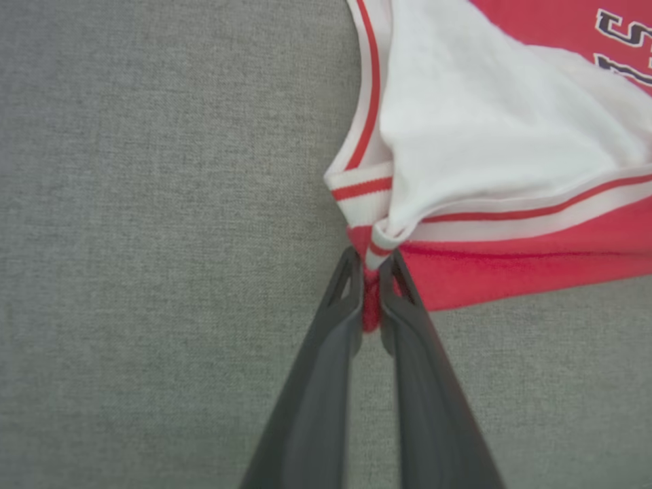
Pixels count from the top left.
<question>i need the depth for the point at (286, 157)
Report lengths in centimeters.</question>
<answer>14.2 cm</answer>
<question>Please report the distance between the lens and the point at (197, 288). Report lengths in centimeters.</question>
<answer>13.4 cm</answer>
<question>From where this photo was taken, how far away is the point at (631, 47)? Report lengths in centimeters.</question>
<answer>17.1 cm</answer>
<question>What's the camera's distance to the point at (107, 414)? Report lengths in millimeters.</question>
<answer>129 mm</answer>
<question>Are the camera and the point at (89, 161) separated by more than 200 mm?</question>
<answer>nope</answer>
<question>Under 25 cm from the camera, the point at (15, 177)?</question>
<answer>yep</answer>
